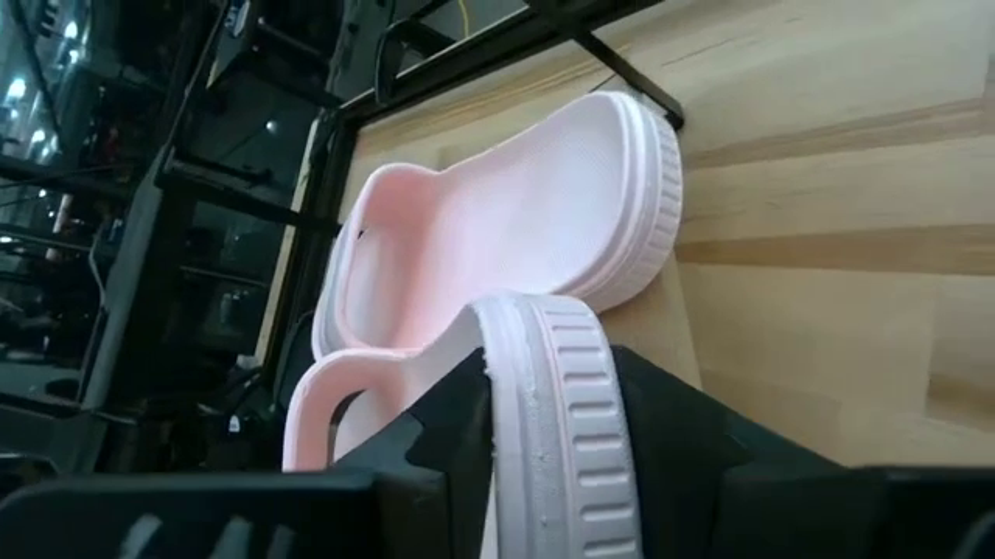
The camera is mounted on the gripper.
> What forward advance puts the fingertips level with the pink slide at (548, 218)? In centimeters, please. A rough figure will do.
Approx. 8 centimeters.
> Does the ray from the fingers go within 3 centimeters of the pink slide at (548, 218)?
Yes.
